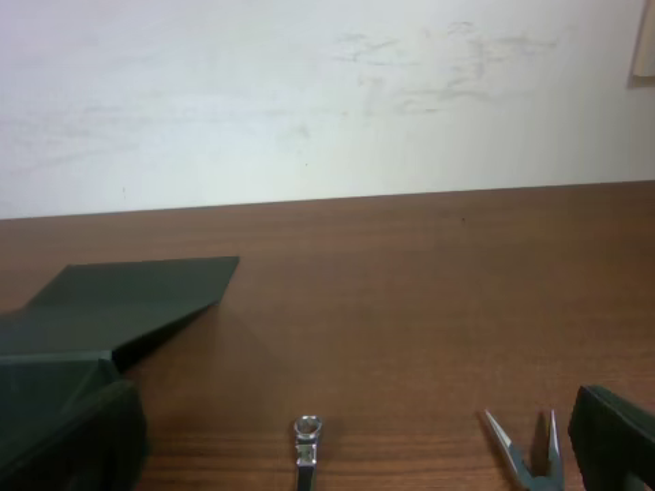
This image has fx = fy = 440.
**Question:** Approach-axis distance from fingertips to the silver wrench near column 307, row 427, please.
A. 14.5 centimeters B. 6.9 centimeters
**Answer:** A

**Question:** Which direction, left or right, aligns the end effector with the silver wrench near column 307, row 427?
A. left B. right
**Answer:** A

